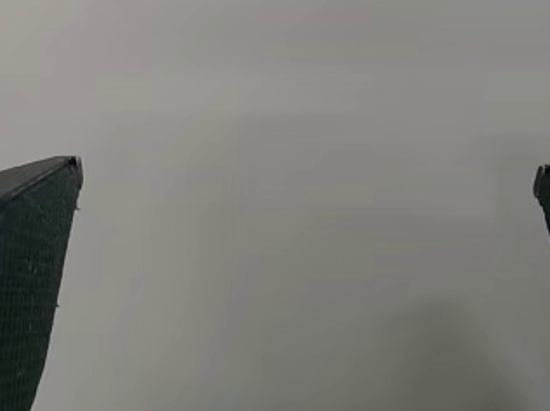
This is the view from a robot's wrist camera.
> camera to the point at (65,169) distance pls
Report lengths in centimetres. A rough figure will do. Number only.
10
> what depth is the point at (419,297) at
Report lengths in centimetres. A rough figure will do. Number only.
12
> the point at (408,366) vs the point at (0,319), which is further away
point at (408,366)
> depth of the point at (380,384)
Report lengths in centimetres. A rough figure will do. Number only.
11
